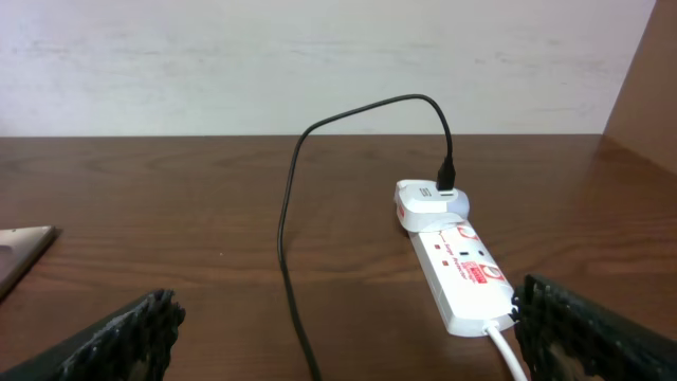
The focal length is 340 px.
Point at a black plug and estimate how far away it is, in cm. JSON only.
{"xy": [447, 173], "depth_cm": 34.1}
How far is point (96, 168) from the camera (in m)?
0.50
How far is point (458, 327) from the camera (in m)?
0.27
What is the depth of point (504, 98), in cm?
60.3
